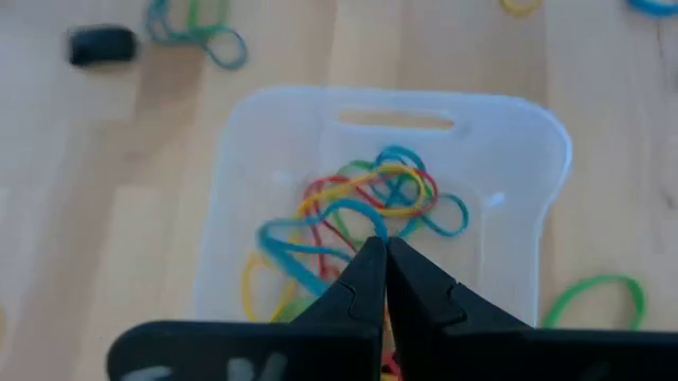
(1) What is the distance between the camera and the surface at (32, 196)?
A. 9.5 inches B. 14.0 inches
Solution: A
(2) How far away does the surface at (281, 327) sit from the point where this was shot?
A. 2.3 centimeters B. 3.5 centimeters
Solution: B
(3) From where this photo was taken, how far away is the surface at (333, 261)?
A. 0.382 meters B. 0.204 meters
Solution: B
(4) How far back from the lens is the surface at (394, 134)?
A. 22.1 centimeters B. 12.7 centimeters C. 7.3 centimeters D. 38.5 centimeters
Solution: A
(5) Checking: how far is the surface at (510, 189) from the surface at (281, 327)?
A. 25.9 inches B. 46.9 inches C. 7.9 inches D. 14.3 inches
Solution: C
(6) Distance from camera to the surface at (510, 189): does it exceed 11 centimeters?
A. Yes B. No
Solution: A
